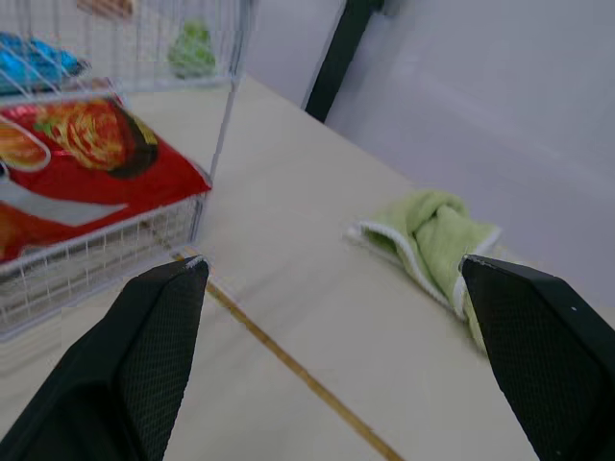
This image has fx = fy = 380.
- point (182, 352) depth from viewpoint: 8.1 cm
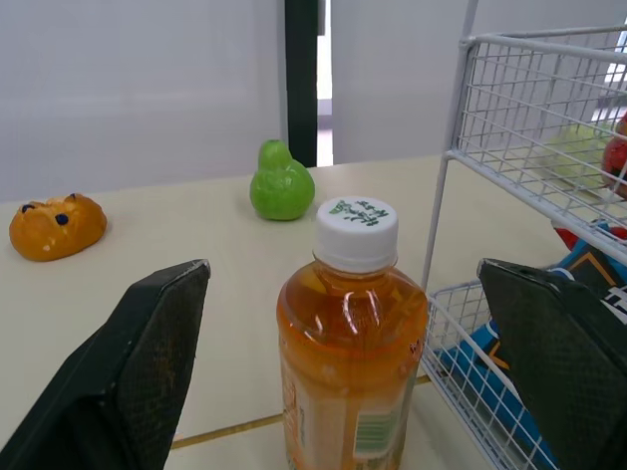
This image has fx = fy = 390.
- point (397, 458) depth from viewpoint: 19.0 cm
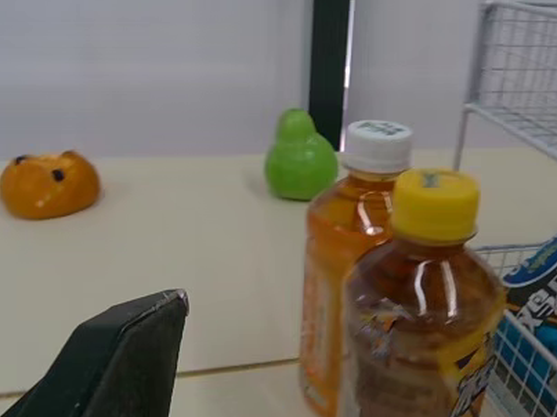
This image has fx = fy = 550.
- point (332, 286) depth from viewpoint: 24.7 cm
